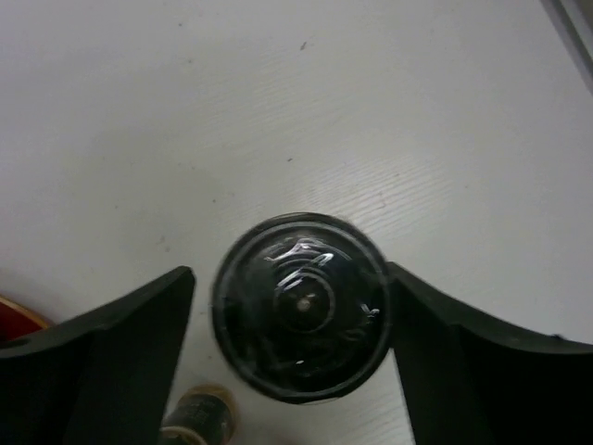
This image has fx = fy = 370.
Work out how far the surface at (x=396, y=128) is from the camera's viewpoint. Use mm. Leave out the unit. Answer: 269
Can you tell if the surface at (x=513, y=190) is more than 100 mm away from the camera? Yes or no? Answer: Yes.
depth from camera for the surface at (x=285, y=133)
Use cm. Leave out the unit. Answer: 26.8
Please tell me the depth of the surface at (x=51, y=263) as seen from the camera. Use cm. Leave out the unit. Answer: 25.3
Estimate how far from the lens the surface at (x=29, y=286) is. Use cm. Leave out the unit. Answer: 25.1
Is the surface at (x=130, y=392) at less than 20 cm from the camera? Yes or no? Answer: Yes.
